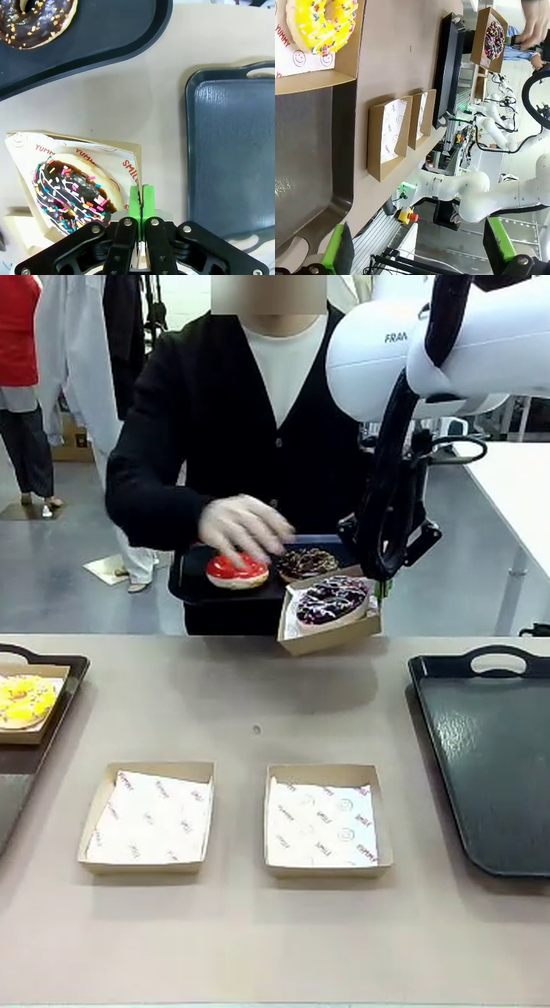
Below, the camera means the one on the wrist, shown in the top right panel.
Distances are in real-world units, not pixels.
measured distance the spot at column 468, row 174 to the spot at column 295, row 245: 91.9 cm.
the boxed yellow donut near column 306, row 22 observed depth: 18.9 cm.
the spot at column 526, row 261 z distance from camera: 8.5 cm.
true distance the spot at column 278, row 85 to the spot at column 526, row 261: 21.7 cm.
closest to lens, the spot at column 295, row 245 or the spot at column 405, row 243: The spot at column 295, row 245.
farthest of the spot at column 466, row 204 and the spot at column 341, row 9: The spot at column 466, row 204.
camera depth of the spot at column 278, row 85: 19.2 cm.
